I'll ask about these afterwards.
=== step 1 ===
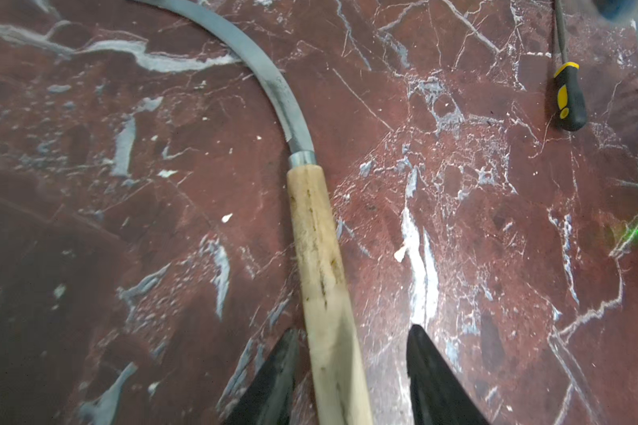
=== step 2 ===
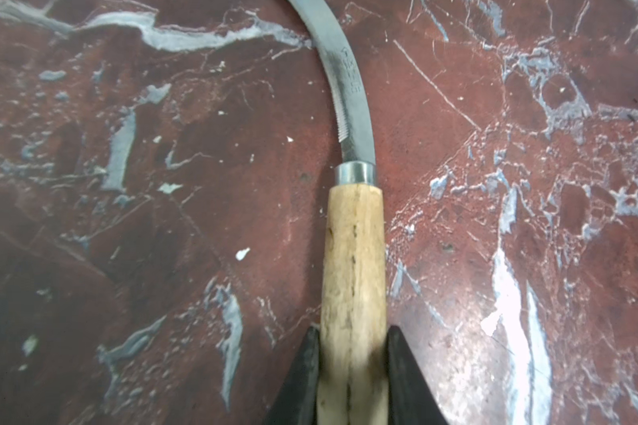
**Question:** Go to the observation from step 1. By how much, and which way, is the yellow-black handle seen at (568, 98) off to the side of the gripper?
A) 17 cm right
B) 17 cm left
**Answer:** A

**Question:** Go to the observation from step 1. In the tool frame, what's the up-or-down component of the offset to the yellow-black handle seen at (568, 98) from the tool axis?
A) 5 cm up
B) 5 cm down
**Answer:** A

